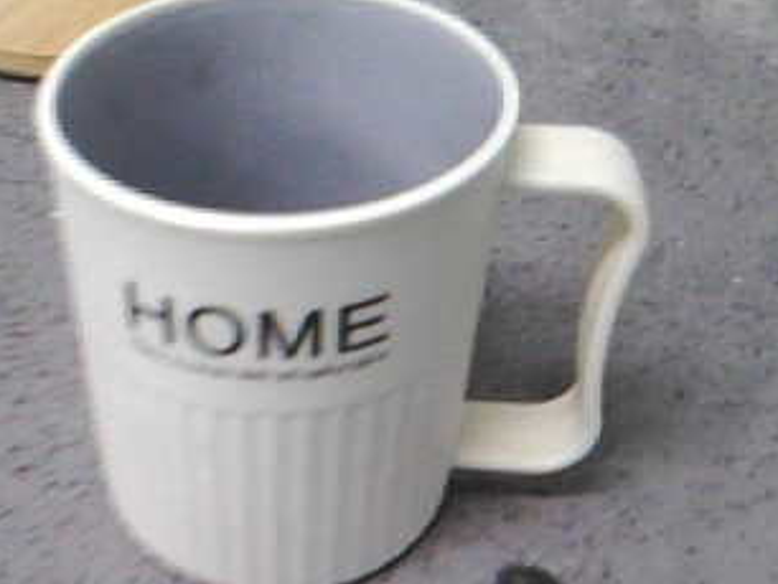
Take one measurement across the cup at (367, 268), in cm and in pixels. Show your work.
Actual span ≈ 9.8 cm
Edge pixels: (74, 324), (646, 216)
Span in the image = √((646 - 74)² + (324 - 216)²) = 582 px
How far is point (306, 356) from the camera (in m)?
0.19
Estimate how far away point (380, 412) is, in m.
0.21
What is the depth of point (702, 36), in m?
0.40
